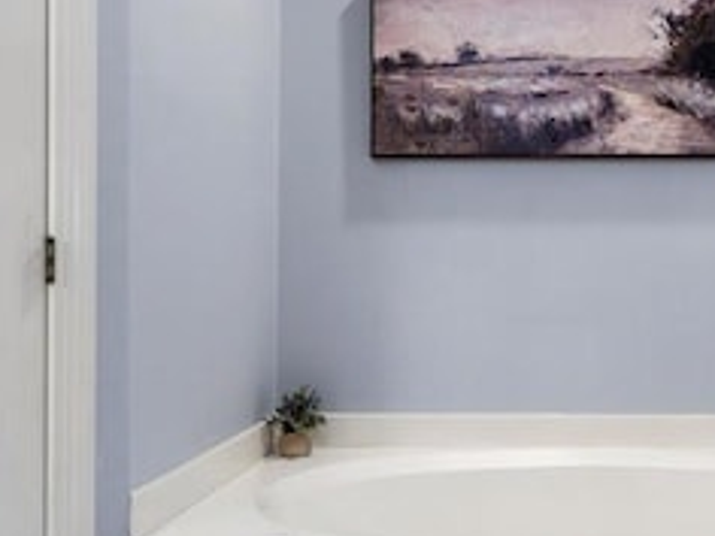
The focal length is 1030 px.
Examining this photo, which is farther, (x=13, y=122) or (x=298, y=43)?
(x=298, y=43)

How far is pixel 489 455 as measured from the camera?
9.83 feet

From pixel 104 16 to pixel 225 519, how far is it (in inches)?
44.2

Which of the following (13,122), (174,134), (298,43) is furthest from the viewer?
(298,43)

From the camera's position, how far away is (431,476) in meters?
2.90

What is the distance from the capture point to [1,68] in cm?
209

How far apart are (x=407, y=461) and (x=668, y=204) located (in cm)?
109

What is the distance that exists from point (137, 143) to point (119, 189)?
127 mm

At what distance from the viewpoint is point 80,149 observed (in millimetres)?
2179

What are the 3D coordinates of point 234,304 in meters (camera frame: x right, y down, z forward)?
(-0.31, 0.10, 2.85)

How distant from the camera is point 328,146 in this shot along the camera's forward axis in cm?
319

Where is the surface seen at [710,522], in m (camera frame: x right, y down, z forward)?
(0.97, 0.71, 2.72)

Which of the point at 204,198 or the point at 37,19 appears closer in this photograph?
the point at 37,19

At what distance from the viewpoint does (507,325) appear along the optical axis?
3098mm

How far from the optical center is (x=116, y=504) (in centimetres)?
228

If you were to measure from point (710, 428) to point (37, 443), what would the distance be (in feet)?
6.09

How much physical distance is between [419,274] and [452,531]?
768mm

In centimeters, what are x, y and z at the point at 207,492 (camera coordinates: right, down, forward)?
(-35, 55, 264)

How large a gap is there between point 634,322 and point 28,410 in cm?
171

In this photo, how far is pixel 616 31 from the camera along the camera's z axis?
2.98m

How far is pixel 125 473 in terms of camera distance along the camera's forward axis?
2.30 meters

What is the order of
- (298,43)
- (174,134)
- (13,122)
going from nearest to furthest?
(13,122) → (174,134) → (298,43)

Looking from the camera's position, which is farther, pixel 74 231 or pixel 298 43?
pixel 298 43
